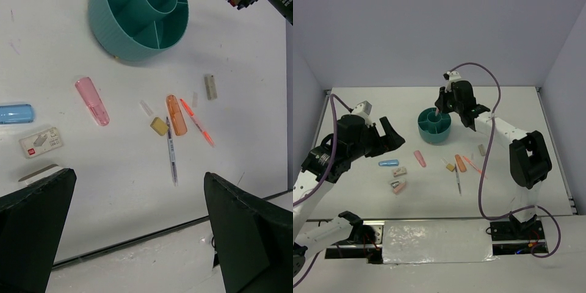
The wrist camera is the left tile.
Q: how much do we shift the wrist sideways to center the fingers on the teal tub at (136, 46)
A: Left 0.013m
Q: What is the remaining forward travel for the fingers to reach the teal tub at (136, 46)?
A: ~0.258m
